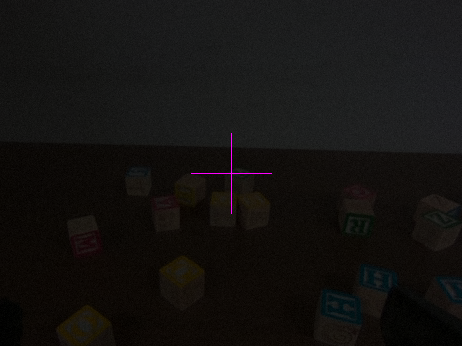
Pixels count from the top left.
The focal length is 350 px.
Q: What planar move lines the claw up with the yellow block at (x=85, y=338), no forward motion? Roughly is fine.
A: 8 cm left; 13 cm down
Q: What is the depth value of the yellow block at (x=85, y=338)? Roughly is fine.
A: roughly 25 cm
